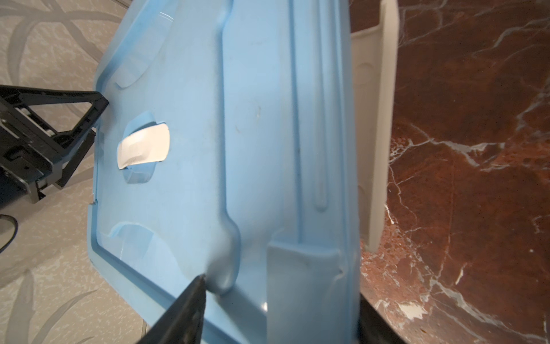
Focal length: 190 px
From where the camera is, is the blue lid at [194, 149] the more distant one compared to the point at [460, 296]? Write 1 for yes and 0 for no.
0

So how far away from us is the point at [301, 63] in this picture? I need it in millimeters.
That's 68 millimeters.

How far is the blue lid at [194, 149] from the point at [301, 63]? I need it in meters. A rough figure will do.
~0.07 meters

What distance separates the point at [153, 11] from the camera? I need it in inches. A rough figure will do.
It's 6 inches away.

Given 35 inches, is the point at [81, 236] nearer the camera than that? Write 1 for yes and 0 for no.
1

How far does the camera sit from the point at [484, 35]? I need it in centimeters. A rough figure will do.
Maybe 16 centimeters.

